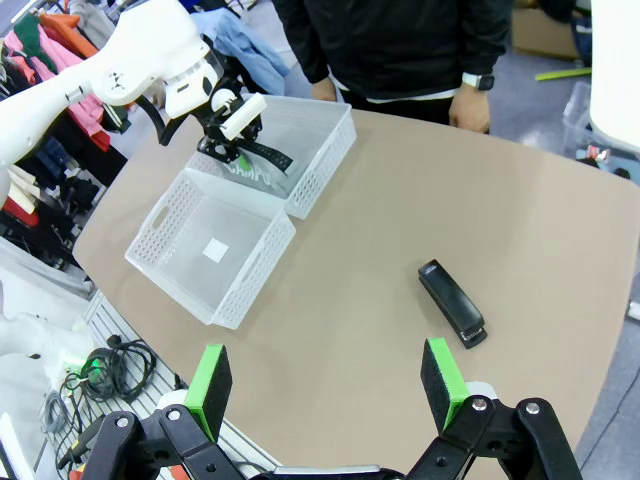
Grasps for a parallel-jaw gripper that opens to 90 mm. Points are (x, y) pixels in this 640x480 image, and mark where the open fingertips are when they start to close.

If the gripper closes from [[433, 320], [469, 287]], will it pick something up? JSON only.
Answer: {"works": true}

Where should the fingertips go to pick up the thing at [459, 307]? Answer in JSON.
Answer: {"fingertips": [[432, 313], [467, 288]]}

